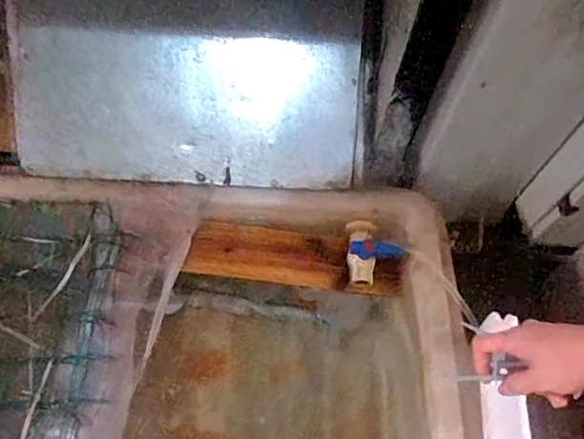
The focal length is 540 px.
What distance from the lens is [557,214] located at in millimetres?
830

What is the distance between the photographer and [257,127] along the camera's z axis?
82.4 cm

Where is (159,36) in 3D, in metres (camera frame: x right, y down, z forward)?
(-0.196, -0.270, 0.795)

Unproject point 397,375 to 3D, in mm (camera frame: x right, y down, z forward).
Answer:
(170, 252, 868)

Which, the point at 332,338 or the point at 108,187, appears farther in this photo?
the point at 332,338

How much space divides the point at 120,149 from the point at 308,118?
29.0cm

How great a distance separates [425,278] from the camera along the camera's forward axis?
0.772m

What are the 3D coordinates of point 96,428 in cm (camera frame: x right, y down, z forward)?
(-24.3, 26.1, 67.0)

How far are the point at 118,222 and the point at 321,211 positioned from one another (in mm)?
306

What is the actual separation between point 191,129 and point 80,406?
16.31 inches

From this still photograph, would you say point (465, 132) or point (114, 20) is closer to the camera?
point (114, 20)

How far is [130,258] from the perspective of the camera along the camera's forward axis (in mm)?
788

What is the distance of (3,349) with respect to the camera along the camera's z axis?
0.749 metres

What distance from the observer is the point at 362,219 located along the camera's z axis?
83.8cm

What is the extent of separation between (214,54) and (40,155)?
11.87 inches

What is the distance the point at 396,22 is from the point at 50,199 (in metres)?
0.568

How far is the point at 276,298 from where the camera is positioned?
2.947ft

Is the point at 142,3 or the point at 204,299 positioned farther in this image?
the point at 204,299

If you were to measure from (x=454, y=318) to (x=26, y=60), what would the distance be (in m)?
0.718

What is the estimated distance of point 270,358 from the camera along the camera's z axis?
89.4 centimetres

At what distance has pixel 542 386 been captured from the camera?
471 millimetres
